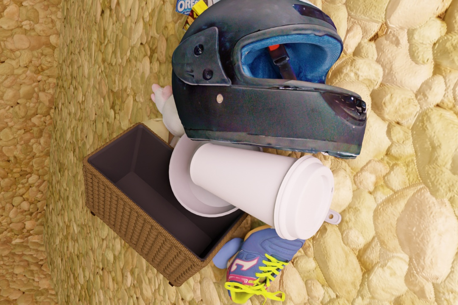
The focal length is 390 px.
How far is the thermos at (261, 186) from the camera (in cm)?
63.8
